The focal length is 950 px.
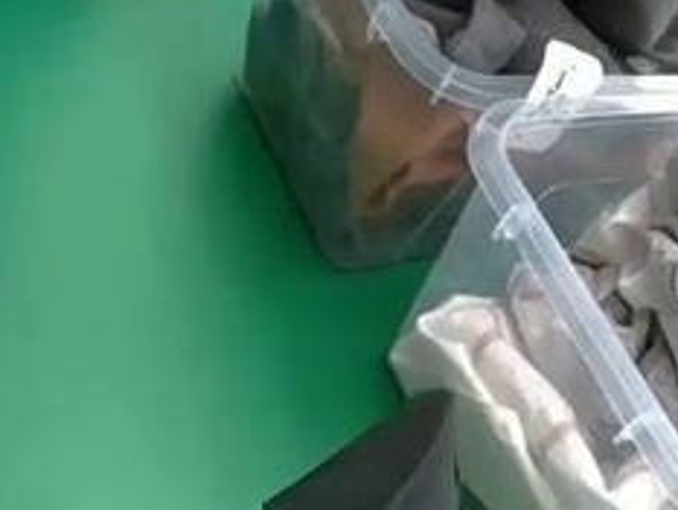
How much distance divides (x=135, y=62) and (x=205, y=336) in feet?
0.502

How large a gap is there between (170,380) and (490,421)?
12.9 cm

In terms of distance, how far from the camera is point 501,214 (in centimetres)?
26.5

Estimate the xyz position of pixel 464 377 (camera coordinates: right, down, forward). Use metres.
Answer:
(0.042, 0.041, 0.314)

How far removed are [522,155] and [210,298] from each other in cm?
15.3

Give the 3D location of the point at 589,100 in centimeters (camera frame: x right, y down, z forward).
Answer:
(8.4, -5.2, 31.2)

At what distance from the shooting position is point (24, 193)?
40.1 cm

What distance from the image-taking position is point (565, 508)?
0.274 metres

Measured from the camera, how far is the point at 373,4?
12.71 inches

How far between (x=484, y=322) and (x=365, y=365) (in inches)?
3.94

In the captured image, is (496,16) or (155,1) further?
(155,1)

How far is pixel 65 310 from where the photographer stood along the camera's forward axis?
0.374 meters

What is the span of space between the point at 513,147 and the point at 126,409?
0.167 metres

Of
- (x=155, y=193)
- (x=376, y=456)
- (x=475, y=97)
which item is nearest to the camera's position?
(x=376, y=456)

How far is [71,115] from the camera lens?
43.5cm

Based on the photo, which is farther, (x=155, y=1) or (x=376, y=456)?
(x=155, y=1)

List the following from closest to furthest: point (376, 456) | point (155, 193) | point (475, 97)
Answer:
point (376, 456)
point (475, 97)
point (155, 193)

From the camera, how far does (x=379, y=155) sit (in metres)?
0.361

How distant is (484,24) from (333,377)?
0.153 metres

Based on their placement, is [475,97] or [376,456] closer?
[376,456]

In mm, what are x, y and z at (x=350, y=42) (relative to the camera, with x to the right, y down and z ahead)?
(6, -79, 359)

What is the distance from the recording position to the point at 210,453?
1.169ft

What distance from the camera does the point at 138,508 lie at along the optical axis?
33.5cm
